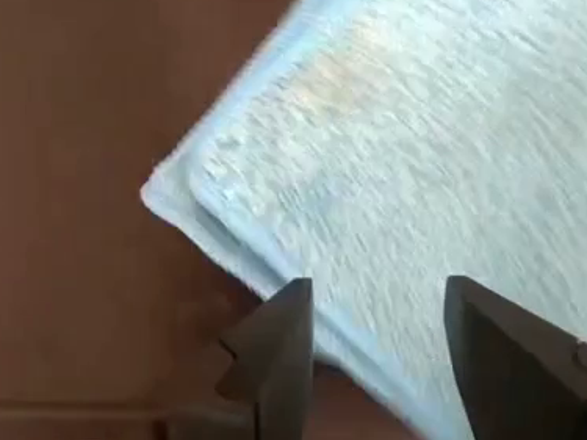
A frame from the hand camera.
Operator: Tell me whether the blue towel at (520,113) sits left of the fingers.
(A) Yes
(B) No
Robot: B
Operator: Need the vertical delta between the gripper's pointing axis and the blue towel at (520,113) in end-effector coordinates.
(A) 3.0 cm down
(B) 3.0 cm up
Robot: B
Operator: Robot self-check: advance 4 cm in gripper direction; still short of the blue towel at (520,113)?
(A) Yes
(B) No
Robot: A
